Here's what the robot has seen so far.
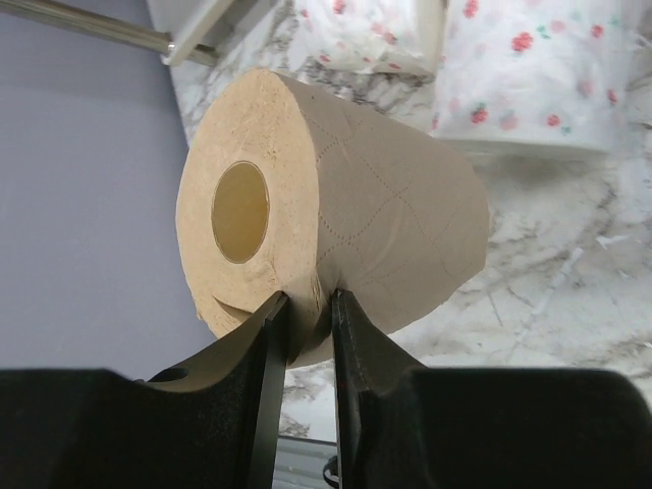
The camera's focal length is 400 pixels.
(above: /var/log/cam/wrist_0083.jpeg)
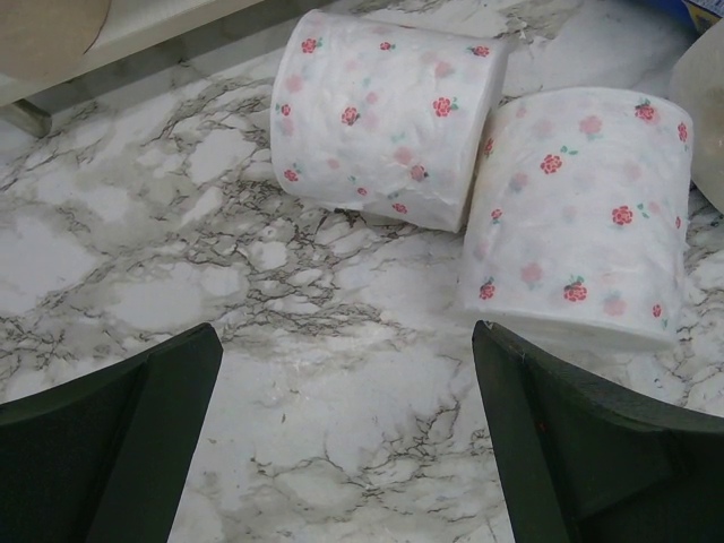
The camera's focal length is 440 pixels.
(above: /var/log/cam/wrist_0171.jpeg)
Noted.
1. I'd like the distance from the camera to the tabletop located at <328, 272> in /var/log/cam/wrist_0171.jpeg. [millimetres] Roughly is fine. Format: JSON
{"answer_mm": 321}
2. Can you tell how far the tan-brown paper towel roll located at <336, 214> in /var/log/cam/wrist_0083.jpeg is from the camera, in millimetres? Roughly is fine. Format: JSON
{"answer_mm": 129}
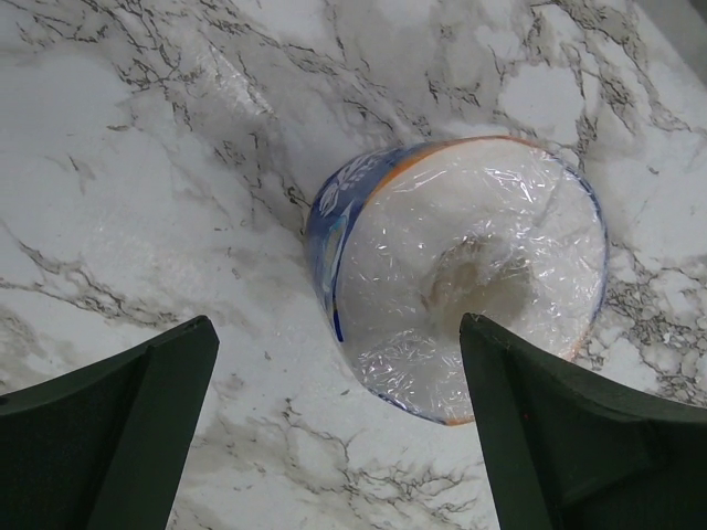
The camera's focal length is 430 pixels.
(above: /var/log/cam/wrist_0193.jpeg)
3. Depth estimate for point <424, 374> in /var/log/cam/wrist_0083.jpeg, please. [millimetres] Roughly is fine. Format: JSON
{"answer_mm": 34}
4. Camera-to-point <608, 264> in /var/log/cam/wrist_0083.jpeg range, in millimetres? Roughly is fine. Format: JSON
{"answer_mm": 280}
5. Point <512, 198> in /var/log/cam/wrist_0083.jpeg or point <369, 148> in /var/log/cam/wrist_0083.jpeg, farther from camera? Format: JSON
{"answer": "point <512, 198> in /var/log/cam/wrist_0083.jpeg"}
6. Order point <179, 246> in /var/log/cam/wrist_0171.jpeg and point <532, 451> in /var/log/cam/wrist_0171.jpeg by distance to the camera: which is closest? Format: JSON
{"answer": "point <532, 451> in /var/log/cam/wrist_0171.jpeg"}
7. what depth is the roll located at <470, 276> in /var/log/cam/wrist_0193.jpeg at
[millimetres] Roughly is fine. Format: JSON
{"answer_mm": 148}
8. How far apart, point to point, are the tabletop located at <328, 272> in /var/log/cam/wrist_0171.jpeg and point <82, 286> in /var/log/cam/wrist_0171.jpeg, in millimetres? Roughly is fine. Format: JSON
{"answer_mm": 206}
